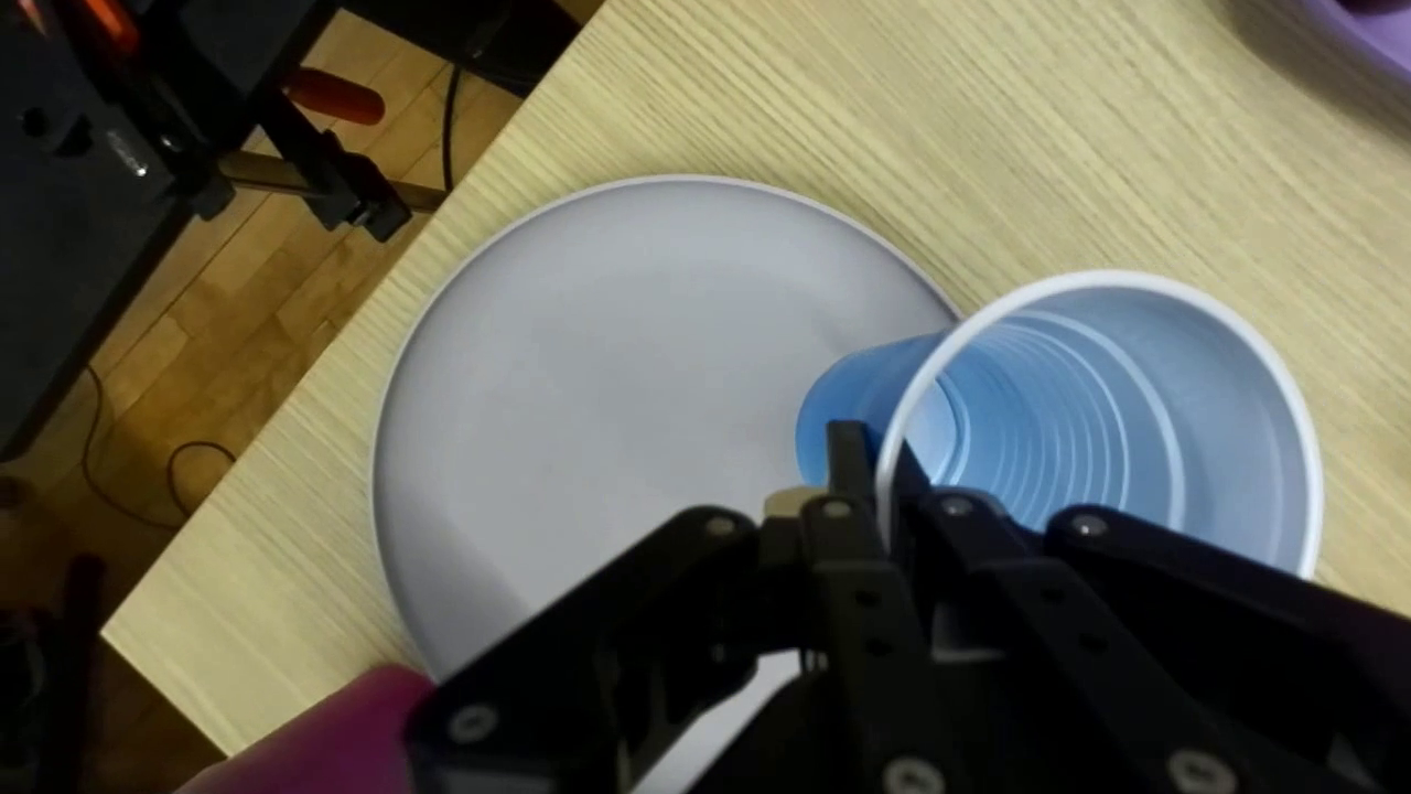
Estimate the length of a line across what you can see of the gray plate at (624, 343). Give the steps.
Physical span: about 24.1 cm
Edges: (373, 505), (883, 241)
Apparent span = sqrt((883 - 373)^2 + (505 - 241)^2) = 574 px
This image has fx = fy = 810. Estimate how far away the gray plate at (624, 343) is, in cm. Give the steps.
Distance = focal length * physical span / apparent span = 810 * 24.1 / 574 = 34.0 cm
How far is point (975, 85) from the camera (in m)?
0.300
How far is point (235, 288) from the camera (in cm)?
131.3
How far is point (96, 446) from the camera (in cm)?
139.6
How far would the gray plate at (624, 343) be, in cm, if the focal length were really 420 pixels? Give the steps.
Distance = focal length * physical span / apparent span = 420 * 24.1 / 574 = 17.6 cm
